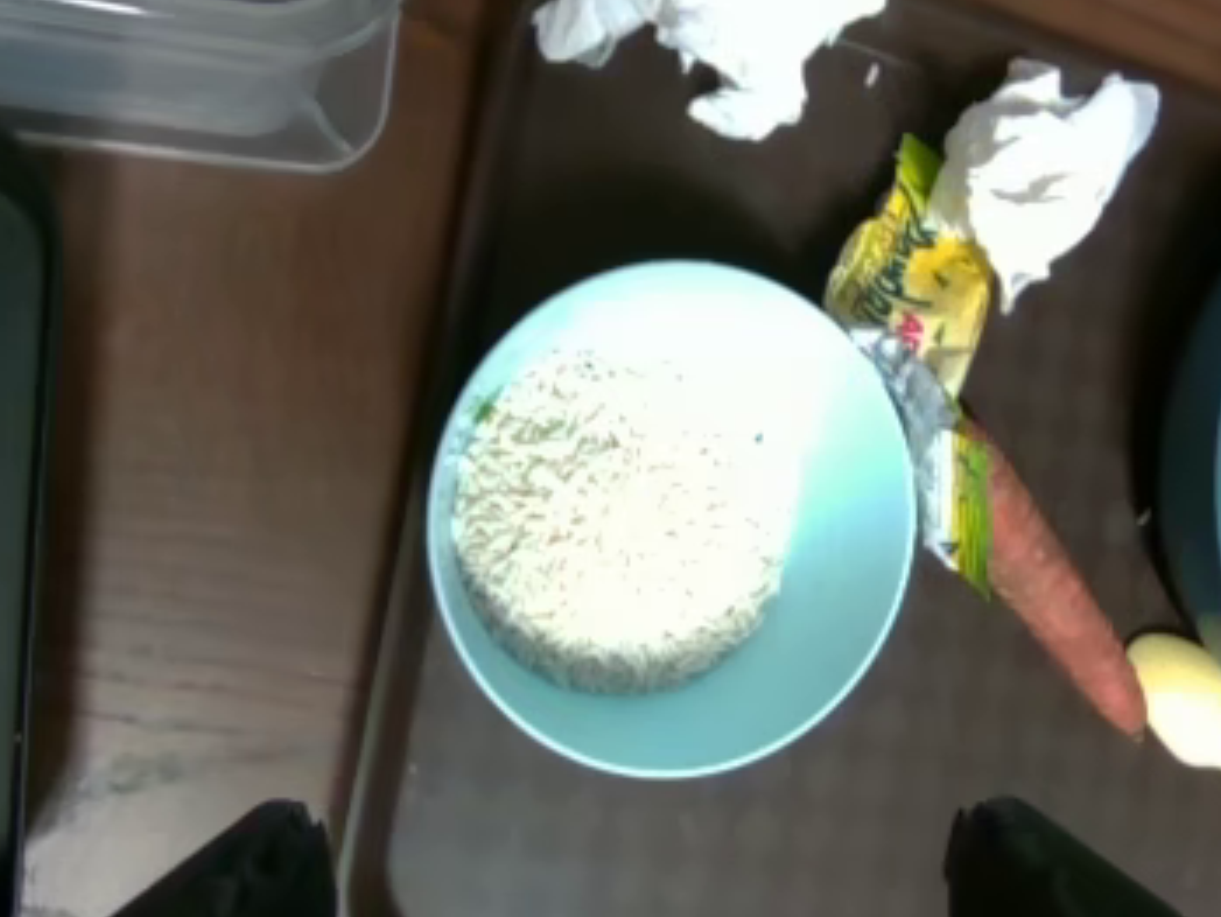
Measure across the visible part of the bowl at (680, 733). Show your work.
True span ≈ 11.9 cm
Edge pixels: (671, 264), (671, 775)
Span in the image = 775 - 264 = 511 px
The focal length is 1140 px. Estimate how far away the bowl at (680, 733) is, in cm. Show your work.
Distance = focal length · true span / span in the image = 1140 · 11.9 / 511 = 26.5 cm
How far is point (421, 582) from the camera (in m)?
0.289
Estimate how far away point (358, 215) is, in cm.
28.6
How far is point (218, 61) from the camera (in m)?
0.201
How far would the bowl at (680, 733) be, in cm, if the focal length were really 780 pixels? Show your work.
Distance = focal length · true span / span in the image = 780 · 11.9 / 511 = 18.2 cm
